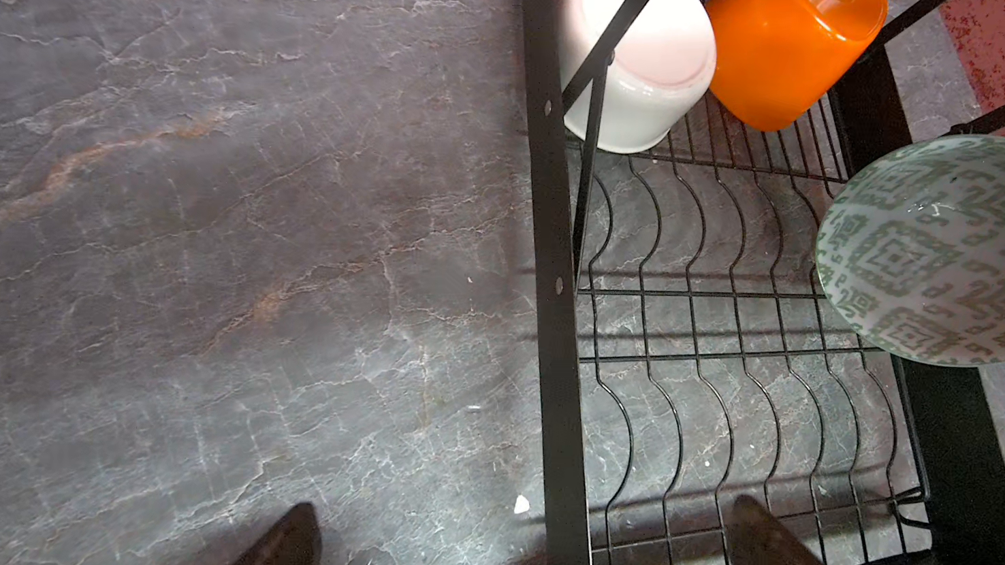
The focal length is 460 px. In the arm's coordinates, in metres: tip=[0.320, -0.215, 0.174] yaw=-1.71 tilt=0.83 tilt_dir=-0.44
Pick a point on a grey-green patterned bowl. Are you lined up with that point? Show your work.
Grey-green patterned bowl: at (944, 235)
Spot straight below the gripper: (424, 465)
Offset right in the picture ~ 0.276 m
Offset up in the picture ~ 0.112 m
Picture right, in the arm's axes = (cos(yaw), sin(yaw)) = (cos(-1.71), sin(-1.71)) = (-0.139, -0.990)
Picture up, in the arm's axes = (-sin(yaw), cos(yaw)) = (0.990, -0.139)
Move = offset right * picture right + offset up * picture up = 0.276 * (-0.139, -0.990) + 0.112 * (0.990, -0.139) = (0.073, -0.289) m
Goal = tip + move = (0.320, -0.215) + (0.073, -0.289) = (0.393, -0.504) m
Length of the move = sqrt(0.073**2 + (-0.289)**2) = 0.298 m
Lined up (within 0.02 m)? 0.298 >= 0.02, so no
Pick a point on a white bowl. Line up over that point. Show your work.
White bowl: at (658, 76)
Spot straight below the gripper: (424, 465)
Offset right in the picture ~ 0.109 m
Offset up in the picture ~ 0.193 m
Picture right, in the arm's axes = (cos(yaw), sin(yaw)) = (cos(-1.71), sin(-1.71)) = (-0.139, -0.990)
Picture up, in the arm's axes = (-sin(yaw), cos(yaw)) = (0.990, -0.139)
Move = offset right * picture right + offset up * picture up = 0.109 * (-0.139, -0.990) + 0.193 * (0.990, -0.139) = (0.176, -0.135) m
Goal = tip + move = (0.320, -0.215) + (0.176, -0.135) = (0.496, -0.350) m
Length of the move = sqrt(0.176**2 + (-0.135)**2) = 0.222 m
Lined up to begin with (within 0.02 m)? 0.222 >= 0.02, so no
